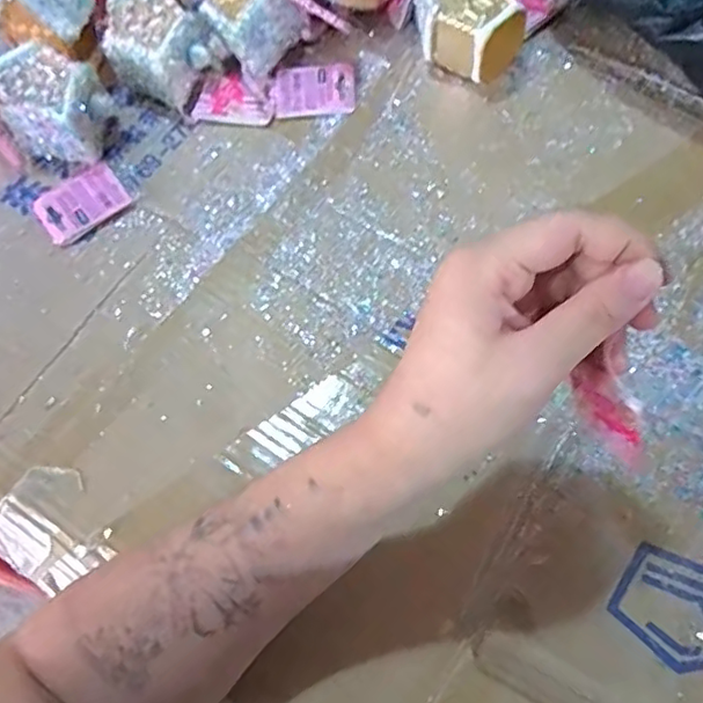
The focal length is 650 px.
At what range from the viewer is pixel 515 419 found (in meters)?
0.243

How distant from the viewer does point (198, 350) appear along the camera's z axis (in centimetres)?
42.0

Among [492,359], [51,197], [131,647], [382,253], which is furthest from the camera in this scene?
[51,197]

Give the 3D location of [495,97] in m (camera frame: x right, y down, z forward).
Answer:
(0.108, -0.188, 0.493)

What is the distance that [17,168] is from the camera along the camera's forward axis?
1.669 ft

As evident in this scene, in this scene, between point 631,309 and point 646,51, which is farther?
point 646,51

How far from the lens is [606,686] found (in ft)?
1.029

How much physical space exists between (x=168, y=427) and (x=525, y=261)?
251 mm

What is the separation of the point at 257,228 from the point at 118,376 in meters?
0.137

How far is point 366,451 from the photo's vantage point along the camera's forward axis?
25.9cm

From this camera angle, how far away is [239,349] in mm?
417

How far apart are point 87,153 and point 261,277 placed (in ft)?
0.538

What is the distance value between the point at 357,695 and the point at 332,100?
0.414 meters

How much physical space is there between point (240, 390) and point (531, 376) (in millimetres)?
218

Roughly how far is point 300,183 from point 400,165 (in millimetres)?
72

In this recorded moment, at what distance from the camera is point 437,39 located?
48.3 centimetres

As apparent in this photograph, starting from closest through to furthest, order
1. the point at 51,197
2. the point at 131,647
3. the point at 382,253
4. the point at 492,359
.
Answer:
the point at 492,359, the point at 131,647, the point at 382,253, the point at 51,197

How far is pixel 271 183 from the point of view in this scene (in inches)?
19.22

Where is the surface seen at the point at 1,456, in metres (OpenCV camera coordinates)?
(-0.215, 0.066, 0.413)

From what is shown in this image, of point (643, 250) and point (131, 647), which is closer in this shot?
point (643, 250)

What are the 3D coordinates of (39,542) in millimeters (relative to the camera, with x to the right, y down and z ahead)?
(-181, 112, 385)

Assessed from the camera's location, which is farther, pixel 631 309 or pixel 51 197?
pixel 51 197

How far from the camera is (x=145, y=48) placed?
50.0 centimetres
